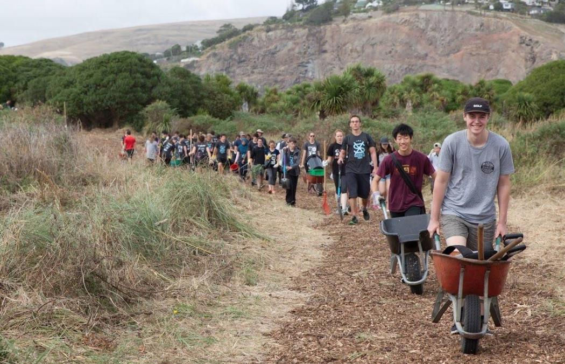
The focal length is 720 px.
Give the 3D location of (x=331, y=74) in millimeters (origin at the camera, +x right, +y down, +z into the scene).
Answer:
(2409, -5311, 35406)

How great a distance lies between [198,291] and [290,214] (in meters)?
7.54

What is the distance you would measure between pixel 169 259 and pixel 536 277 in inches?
170

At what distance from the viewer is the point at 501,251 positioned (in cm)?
496

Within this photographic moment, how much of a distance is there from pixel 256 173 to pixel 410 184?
11.5 m

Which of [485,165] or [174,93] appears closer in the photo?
[485,165]

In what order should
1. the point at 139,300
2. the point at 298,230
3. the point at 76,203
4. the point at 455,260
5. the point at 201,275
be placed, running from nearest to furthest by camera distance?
the point at 455,260 → the point at 139,300 → the point at 201,275 → the point at 76,203 → the point at 298,230

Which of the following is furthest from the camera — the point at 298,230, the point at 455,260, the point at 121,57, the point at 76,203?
the point at 121,57

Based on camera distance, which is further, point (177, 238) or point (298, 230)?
point (298, 230)

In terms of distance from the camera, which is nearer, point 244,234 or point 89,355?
point 89,355

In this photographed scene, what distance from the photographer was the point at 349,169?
12.2 meters

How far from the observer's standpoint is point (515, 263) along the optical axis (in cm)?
950

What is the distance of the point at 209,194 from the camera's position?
11.0m

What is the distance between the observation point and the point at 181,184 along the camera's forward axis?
1087 centimetres

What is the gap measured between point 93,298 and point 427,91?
39.5 meters

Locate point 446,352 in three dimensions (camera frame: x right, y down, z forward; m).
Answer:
(1.26, 1.31, 5.52)

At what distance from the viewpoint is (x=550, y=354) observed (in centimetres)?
535

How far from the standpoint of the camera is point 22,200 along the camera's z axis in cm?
977

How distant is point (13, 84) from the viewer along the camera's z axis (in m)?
49.8

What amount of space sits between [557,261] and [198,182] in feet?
17.5

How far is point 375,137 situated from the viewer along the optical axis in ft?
86.7

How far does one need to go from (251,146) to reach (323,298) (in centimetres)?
1230

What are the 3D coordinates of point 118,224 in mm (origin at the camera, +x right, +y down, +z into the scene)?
(-1837, 480, 8023)
